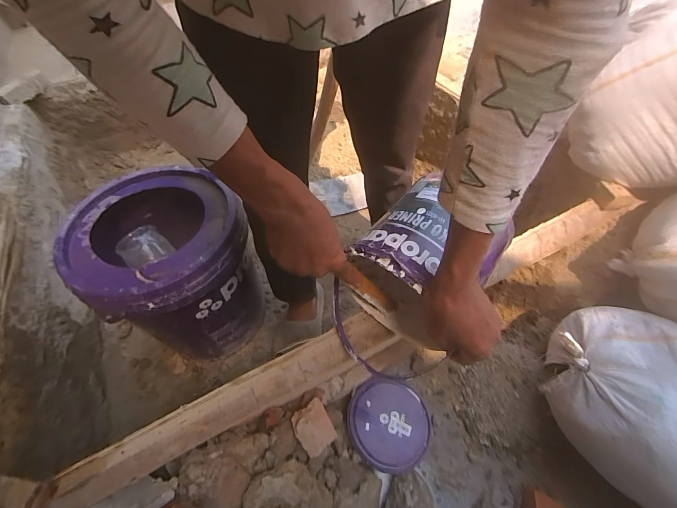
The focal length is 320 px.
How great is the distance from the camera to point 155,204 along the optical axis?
0.68m

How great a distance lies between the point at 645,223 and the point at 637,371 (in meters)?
0.31

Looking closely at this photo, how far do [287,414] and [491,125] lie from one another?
0.60 m

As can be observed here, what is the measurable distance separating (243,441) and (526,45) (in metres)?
0.69

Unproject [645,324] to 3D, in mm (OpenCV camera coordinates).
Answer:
(507, 117, 523)

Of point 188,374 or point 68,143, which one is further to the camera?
point 68,143

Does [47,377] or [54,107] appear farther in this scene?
[54,107]

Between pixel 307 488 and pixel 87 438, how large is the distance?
16.77 inches

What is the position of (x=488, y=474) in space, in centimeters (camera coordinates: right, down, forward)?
(29.6, 43.3, 62.2)

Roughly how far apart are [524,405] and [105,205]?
2.980 feet

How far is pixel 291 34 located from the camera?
12.82 inches

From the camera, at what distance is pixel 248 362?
2.548ft

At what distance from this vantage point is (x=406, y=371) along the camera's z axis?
735mm

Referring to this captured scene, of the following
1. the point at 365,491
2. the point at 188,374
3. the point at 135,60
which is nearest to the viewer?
the point at 135,60

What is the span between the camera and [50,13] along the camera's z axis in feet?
0.63

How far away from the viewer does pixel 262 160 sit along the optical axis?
0.30m

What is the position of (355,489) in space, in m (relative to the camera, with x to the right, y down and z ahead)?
(0.031, 0.428, 0.575)

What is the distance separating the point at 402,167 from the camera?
540 mm

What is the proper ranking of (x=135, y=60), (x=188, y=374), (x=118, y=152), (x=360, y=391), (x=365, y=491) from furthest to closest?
(x=118, y=152) > (x=188, y=374) > (x=360, y=391) > (x=365, y=491) > (x=135, y=60)

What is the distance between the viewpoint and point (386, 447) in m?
0.63

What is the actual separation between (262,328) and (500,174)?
71.5cm

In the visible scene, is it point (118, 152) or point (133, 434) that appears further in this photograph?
point (118, 152)

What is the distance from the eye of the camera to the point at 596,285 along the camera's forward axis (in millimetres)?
647
